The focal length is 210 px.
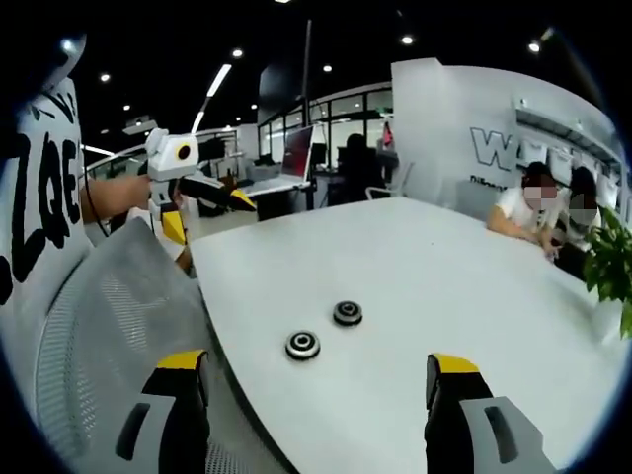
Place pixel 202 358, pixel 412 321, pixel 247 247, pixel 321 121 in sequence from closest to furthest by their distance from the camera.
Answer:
pixel 202 358 → pixel 412 321 → pixel 247 247 → pixel 321 121

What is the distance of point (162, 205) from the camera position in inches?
8.10

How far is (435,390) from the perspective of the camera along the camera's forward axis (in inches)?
2.67

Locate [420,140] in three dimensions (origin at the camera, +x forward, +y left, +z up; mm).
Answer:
(1768, -1059, 1140)

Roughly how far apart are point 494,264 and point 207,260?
73.9cm

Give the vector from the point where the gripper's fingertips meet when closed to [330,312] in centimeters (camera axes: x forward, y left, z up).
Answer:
(18.4, -1.4, -3.4)

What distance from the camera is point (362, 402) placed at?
17.9 cm

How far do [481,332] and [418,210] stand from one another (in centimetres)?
66.3

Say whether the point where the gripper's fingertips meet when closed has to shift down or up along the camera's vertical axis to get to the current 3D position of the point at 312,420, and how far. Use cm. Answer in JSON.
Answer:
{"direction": "down", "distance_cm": 11.4}

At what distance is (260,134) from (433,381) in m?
4.527

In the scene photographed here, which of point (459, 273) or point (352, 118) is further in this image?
point (352, 118)

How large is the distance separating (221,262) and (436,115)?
2.263m

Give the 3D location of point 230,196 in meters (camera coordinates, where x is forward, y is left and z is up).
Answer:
(0.282, 0.130, 0.080)

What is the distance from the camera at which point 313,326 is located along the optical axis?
284 mm

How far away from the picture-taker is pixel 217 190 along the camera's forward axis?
27.4 cm

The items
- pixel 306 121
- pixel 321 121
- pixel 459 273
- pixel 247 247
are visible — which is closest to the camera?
pixel 459 273

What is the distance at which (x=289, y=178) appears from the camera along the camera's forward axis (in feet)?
2.760

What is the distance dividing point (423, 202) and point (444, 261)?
2.022ft

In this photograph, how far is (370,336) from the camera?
26.5 cm

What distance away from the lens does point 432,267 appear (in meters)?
0.416

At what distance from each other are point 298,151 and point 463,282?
0.739m

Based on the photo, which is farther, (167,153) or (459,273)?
(459,273)

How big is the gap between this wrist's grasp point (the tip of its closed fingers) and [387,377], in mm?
142

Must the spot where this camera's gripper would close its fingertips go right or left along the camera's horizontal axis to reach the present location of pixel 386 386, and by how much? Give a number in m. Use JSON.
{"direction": "right", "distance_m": 0.074}

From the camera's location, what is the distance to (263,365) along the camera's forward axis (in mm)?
224

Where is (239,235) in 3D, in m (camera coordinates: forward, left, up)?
(0.582, 0.232, 0.043)
